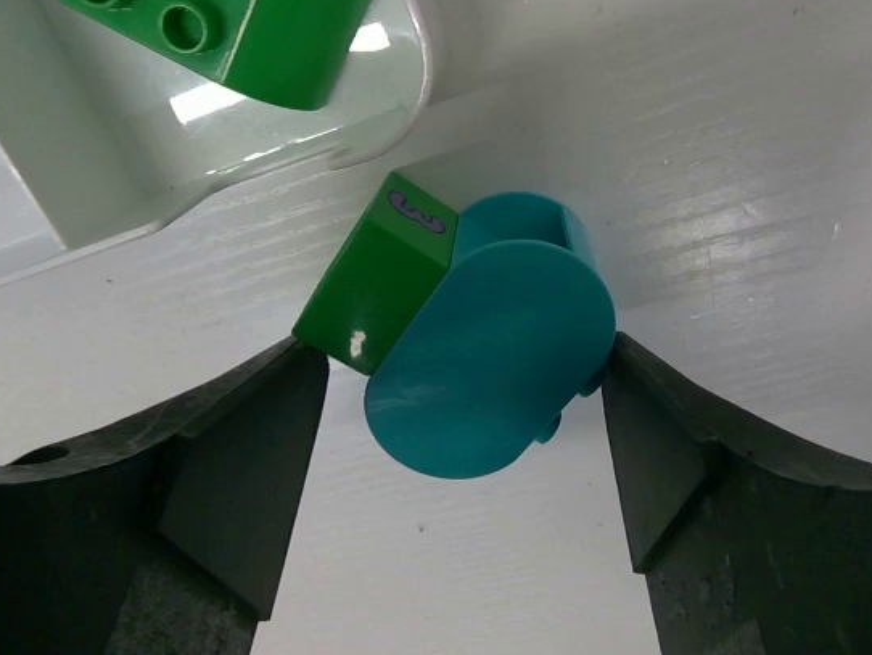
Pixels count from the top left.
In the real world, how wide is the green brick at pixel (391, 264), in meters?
0.019 meters
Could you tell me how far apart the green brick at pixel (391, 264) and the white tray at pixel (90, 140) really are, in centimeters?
7.4 centimeters
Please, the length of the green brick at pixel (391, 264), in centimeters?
4.1 centimeters
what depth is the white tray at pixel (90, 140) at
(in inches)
5.4 inches
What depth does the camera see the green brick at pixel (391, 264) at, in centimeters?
12.3 centimeters
